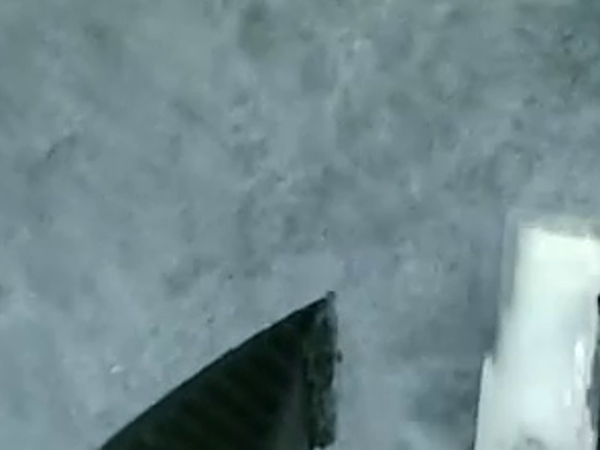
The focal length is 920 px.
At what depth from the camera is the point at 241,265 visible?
15.7cm

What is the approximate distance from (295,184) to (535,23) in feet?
0.151

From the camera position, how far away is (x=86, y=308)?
0.164 meters

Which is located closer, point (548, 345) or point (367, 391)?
point (548, 345)

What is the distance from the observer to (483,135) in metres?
0.143

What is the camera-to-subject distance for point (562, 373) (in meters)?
0.125

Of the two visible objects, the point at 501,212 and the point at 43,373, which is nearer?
the point at 501,212

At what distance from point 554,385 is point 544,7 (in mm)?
56

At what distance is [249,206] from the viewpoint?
0.153m

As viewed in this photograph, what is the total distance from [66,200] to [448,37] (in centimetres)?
7.0

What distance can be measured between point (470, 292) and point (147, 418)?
62 millimetres

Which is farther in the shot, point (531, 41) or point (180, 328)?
point (180, 328)

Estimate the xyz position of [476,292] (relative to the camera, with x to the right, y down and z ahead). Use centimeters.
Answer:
(2.9, 1.1, 15.0)

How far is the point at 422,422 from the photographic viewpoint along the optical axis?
15.8 centimetres

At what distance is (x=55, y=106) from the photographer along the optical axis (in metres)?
0.156

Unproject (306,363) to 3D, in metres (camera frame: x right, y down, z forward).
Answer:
(0.001, 0.019, 0.125)

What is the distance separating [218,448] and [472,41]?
0.238 feet

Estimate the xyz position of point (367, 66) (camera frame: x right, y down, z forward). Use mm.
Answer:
(11, -25, 144)

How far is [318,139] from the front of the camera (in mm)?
148

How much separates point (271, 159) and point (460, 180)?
0.031 meters

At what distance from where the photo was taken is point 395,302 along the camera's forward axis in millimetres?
153
